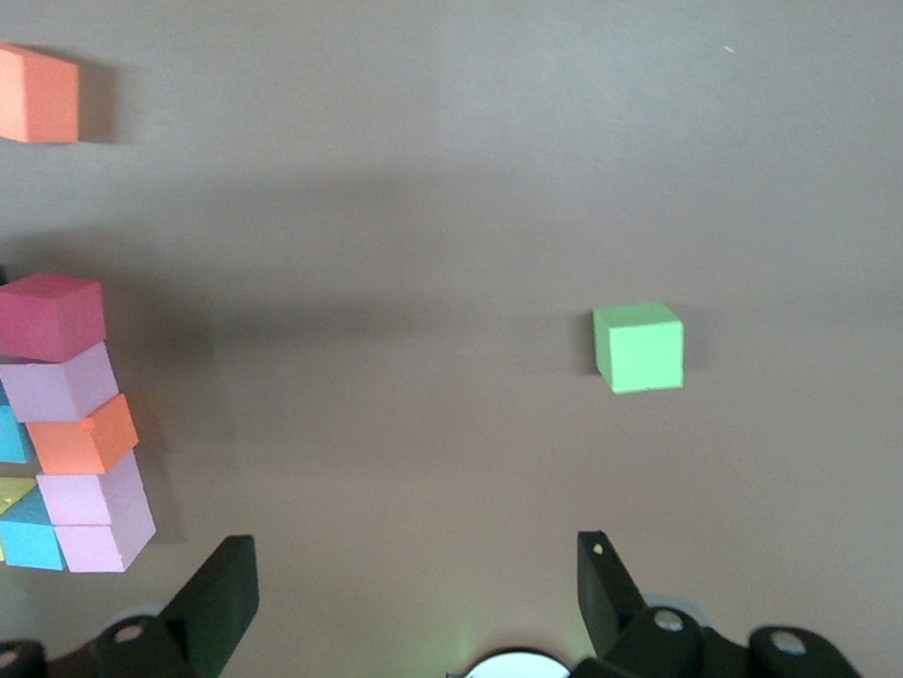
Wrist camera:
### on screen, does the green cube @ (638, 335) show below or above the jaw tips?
above

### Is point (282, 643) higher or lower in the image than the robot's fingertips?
lower

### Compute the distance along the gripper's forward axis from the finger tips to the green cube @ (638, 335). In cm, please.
29 cm

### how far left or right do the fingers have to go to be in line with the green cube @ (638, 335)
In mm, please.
166 mm right

